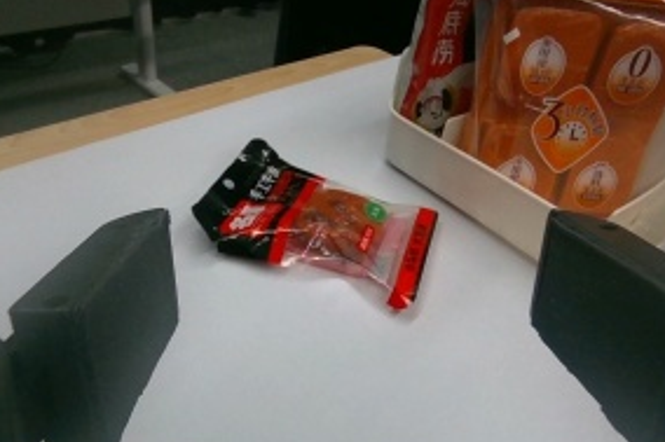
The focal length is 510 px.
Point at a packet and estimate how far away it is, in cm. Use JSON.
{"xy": [279, 216], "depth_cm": 33.5}
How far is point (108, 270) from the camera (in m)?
0.080
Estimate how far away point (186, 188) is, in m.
0.372
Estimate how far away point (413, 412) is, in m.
0.262
